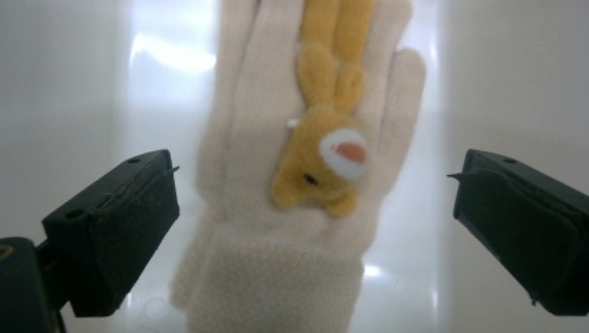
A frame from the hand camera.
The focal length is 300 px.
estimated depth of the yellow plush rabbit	16 centimetres
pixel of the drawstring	No drawstring in view
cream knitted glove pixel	(x=278, y=208)
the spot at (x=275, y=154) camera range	16 centimetres
